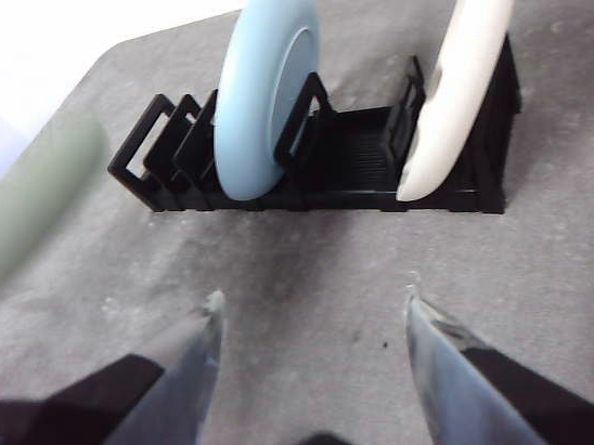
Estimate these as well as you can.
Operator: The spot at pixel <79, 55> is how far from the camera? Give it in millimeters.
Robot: about 1026 mm
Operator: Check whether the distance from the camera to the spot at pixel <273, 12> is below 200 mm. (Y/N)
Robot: N
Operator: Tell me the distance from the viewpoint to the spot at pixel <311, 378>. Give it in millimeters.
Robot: about 364 mm
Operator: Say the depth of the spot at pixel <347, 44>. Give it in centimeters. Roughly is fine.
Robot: about 60 cm
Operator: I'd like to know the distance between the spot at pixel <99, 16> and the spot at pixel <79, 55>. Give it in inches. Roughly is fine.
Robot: about 5 in
